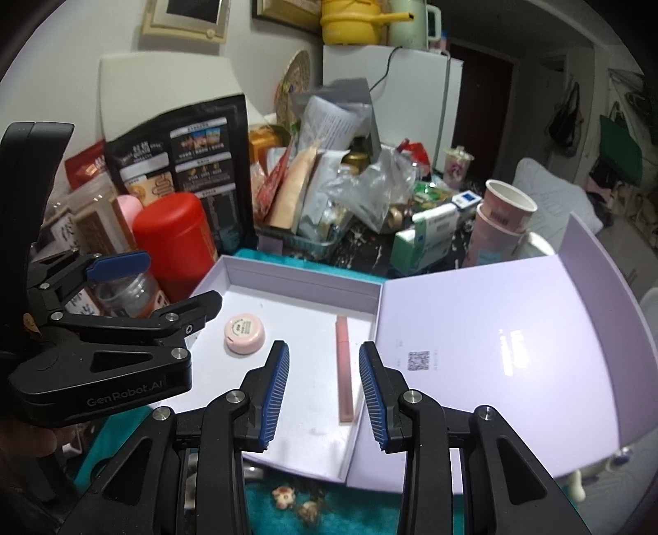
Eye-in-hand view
The range from the camera to the spot at pixel column 200, row 263 is 29.8 cm.
From the spot at pixel column 241, row 268 to the spot at pixel column 226, row 243 it is 8.1 cm.
The z-distance from the camera to the spot at pixel column 207, row 108 is 27.2 cm.
The depth at the spot at pixel column 226, row 243 is 39.3 cm.
Along the camera's viewing axis, the spot at pixel column 241, row 268 is 34.2 cm out.
